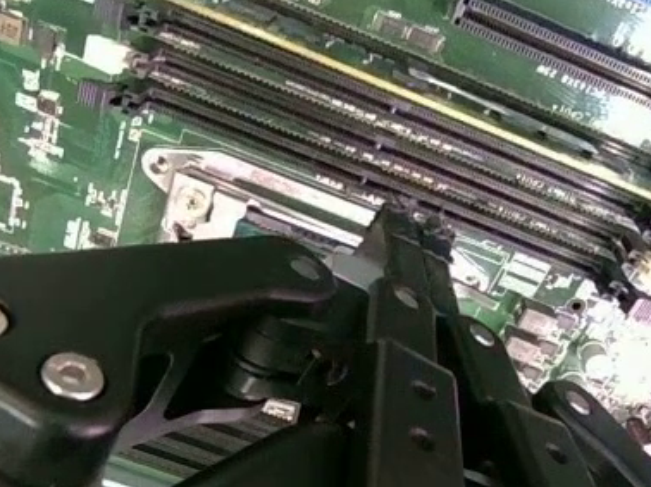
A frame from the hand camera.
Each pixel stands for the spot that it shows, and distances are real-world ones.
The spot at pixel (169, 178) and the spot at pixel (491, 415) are 12.4 centimetres apart.
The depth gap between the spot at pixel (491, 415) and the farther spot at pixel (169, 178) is 9.4 centimetres.
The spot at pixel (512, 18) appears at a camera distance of 15.6 centimetres.
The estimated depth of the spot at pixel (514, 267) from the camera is 19.4 centimetres.
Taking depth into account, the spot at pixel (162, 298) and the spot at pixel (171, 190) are 10.6 centimetres apart.
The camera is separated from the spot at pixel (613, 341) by 20.1 centimetres.
